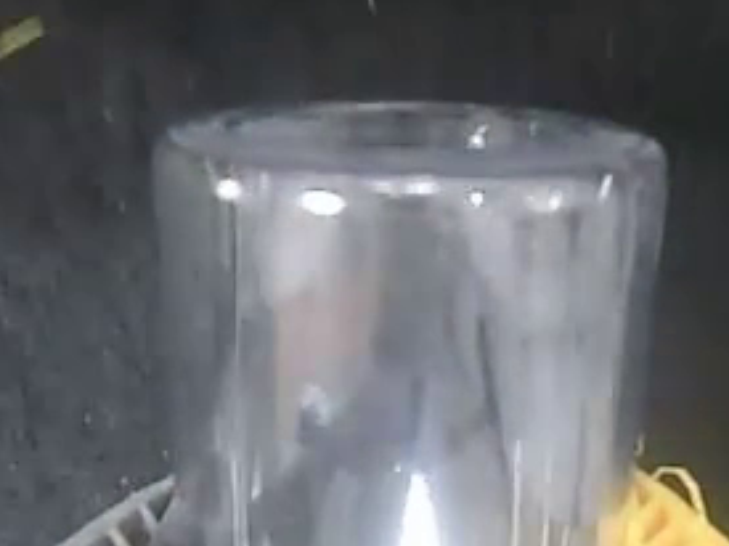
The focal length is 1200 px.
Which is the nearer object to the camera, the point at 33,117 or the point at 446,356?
the point at 446,356

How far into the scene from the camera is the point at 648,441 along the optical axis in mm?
157

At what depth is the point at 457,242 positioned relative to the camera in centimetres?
9.3

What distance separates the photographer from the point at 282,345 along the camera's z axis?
98 mm

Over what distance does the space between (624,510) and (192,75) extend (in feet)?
0.254

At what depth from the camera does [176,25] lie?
15.0cm

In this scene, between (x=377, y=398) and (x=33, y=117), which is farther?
(x=33, y=117)

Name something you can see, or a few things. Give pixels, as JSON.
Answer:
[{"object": "clear plastic bottle", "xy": [401, 462]}]

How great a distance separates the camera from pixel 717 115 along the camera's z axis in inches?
5.82

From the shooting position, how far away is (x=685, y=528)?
0.115 metres

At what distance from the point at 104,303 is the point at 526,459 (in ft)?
0.255

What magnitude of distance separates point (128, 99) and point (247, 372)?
6.3cm

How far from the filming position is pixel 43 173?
0.509 ft

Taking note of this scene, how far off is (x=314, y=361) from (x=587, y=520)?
28 mm

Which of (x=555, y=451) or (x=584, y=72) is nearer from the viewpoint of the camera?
(x=555, y=451)

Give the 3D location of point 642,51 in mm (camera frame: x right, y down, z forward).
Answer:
(34, -27, 147)

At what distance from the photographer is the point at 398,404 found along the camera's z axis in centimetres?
9.5

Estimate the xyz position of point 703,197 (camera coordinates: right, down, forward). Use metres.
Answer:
(0.042, -0.009, 0.150)
